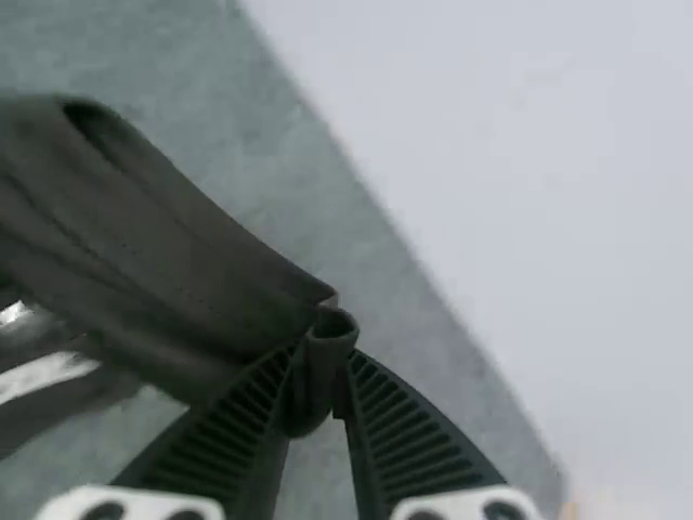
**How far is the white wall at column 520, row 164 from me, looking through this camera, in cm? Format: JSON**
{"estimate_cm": 24.9}

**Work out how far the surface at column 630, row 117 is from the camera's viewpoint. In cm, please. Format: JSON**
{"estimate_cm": 20.5}

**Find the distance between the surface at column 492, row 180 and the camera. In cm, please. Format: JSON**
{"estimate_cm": 26.6}

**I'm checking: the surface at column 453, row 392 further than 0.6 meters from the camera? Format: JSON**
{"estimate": false}

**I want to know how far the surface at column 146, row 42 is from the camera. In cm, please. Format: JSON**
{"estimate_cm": 23.1}

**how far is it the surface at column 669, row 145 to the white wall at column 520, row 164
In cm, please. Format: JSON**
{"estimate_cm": 6.4}

